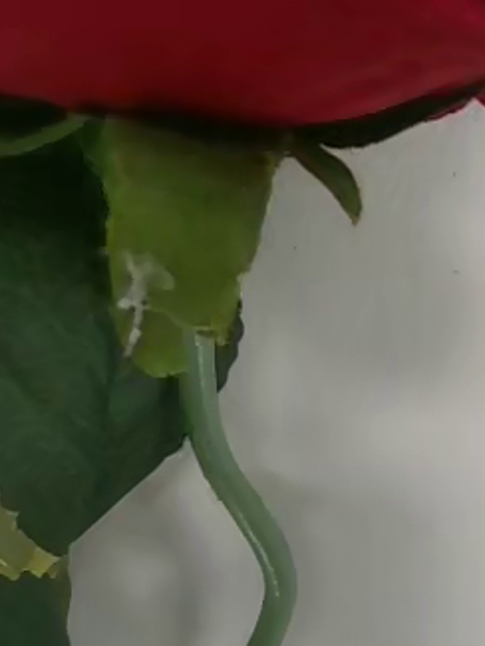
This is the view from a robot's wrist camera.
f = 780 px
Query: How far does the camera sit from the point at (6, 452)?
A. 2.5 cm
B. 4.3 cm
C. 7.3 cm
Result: C.
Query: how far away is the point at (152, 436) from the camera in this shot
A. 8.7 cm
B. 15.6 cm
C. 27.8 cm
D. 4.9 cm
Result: A.
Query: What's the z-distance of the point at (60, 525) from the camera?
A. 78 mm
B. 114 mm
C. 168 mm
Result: A.
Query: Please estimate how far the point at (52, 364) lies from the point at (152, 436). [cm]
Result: 1.7 cm
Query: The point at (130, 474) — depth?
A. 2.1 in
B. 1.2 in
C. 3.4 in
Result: C.
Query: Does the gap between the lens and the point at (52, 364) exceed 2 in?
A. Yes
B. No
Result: A.
